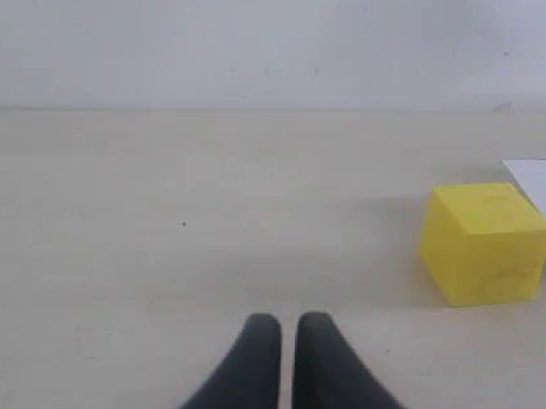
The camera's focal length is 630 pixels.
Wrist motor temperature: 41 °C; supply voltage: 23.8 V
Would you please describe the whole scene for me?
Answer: A yellow block sits on the right side of a pale, mostly empty surface, with part of something flat and white behind it at the edge of the photo. Two dark gripper fingers reach in from the bottom, and a plain, light-coloured background runs across the top.
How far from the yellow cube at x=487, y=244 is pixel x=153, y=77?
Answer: About 388 mm.
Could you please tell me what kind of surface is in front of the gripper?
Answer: A flat, plain, light-coloured surface.
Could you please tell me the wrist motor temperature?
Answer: 41 °C
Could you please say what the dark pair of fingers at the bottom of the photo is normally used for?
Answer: Gripping and picking things up.
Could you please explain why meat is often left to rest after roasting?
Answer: Resting helps the meat hold on to its juices when it is sliced.
